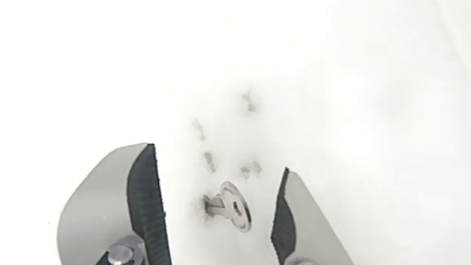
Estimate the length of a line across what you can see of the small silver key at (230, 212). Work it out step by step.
True size ≈ 2.1 cm
Edges: (216, 193), (244, 232)
Size in the image = √((244 − 216)² + (232 − 193)²) = 48 px
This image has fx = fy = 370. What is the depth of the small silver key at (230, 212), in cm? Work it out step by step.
Distance from the camera = focal length × true size / size in the image = 370 × 2.1 / 48 = 16.2 cm
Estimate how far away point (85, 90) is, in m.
0.178
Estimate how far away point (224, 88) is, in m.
0.162
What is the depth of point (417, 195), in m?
0.145
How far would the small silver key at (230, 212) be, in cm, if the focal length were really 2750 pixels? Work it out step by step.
Distance from the camera = focal length × true size / size in the image = 2750 × 2.1 / 48 = 120.3 cm
